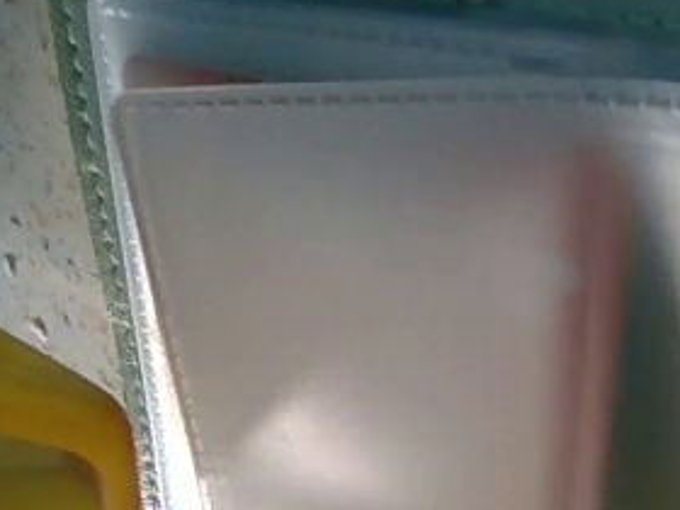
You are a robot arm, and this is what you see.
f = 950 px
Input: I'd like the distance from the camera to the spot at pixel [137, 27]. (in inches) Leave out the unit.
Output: 3.8
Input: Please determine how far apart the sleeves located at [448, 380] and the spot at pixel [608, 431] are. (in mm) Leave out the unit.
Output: 14
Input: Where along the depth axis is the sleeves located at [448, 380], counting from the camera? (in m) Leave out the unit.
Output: 0.080
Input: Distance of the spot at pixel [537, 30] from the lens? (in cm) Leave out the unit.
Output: 7.4
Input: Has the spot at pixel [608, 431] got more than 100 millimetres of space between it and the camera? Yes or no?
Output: no
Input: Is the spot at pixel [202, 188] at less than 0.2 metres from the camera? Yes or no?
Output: yes
